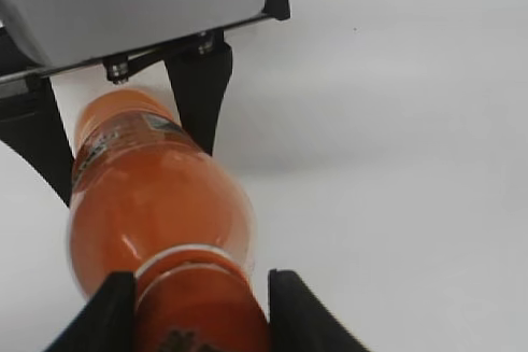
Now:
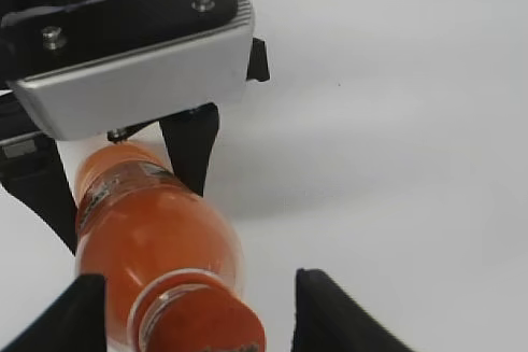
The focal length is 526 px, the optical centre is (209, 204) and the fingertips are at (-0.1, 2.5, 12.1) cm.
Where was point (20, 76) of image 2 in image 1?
out of view
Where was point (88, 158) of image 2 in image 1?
[88, 106]
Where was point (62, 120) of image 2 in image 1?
[47, 38]
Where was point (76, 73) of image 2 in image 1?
out of view
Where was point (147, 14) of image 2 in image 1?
out of view
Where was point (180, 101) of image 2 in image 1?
[186, 25]
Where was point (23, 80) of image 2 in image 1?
out of view
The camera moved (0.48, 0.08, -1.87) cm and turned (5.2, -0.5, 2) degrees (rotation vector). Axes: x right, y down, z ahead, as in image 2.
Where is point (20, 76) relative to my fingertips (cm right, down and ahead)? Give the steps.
In image 1: out of view, so can't triangulate
Depth ≈ 13.4 cm
Right of the camera = (x - centre x) × depth / focal length = (20 - 209) × 13.4 / 526 = -4.8 cm
Down from the camera = (y - centre y) × depth / focal length = (76 - 204) × 13.4 / 526 = -3.3 cm
From the fingertips = (right, down, depth) - fingertips = (-4.8, -3.3, 13.4) - (-0.1, 2.5, 12.1) = (-4.7, -5.8, 1.3) cm
Between the fingers? no
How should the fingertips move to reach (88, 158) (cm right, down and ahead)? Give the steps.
In image 1: (88, 106)
Lens distortion: small
Corrected for the turn = (88, 106) rotated by (-5.2, 0.5, -2) degrees = (92, 159)
Disparity in x = 92 - 88 = 4 px, too small to triangulate
Depth ≈ 31.3 cm
Right of the camera = (x - centre x) × depth / focal length = (88 - 209) × 31.3 / 526 = -7.2 cm
Down from the camera = (y - centre y) × depth / focal length = (158 - 204) × 31.3 / 526 = -2.7 cm
From the fingertips = (right, down, depth) - fingertips = (-7.2, -2.7, 31.3) - (-0.1, 2.5, 12.1) = (-7.1, -5.2, 19.2) cm
Between the fingers? no
